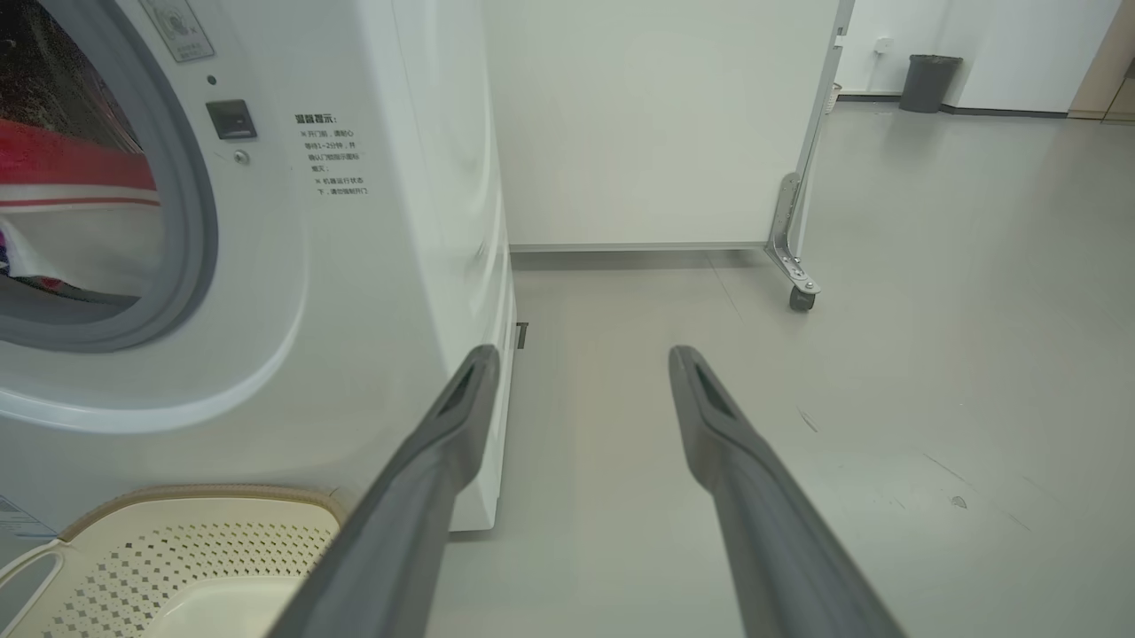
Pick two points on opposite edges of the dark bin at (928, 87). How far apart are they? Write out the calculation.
Physical span ≈ 26.9 cm
Opposite edges: (923, 111), (936, 55)
Apparent span = sqrt((936 - 923)^2 + (111 - 55)^2) = 57 px
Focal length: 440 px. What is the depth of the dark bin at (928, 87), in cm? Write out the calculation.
Depth = focal length * physical span / apparent span = 440 * 26.9 / 57 = 207.6 cm
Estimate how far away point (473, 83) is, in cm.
48.1
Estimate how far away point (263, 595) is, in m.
0.456
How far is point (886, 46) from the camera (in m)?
2.275
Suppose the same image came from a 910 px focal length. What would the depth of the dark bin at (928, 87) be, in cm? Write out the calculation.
Depth = focal length * physical span / apparent span = 910 * 26.9 / 57 = 429.5 cm
